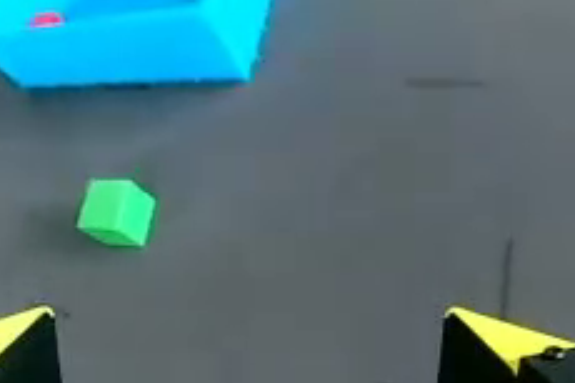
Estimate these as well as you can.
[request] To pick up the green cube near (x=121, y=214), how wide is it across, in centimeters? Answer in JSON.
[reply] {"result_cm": 4.2}
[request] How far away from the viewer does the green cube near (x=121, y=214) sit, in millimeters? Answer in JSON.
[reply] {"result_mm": 284}
